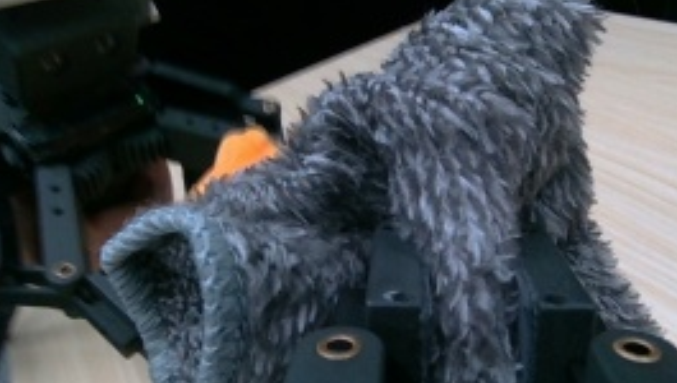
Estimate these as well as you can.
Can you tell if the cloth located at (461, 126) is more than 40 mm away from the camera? Yes
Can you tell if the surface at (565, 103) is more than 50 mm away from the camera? Yes
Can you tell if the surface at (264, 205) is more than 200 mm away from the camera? No
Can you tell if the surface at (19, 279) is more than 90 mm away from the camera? Yes
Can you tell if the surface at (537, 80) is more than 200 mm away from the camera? No
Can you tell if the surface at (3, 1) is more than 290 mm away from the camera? No
